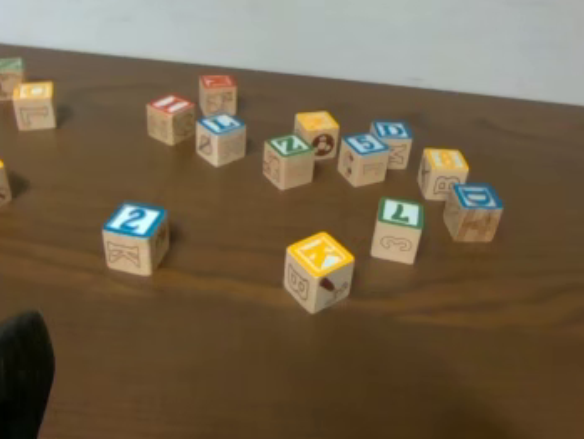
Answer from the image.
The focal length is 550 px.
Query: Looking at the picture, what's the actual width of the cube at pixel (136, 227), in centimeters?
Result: 4.0
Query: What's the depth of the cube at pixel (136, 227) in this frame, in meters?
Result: 0.324
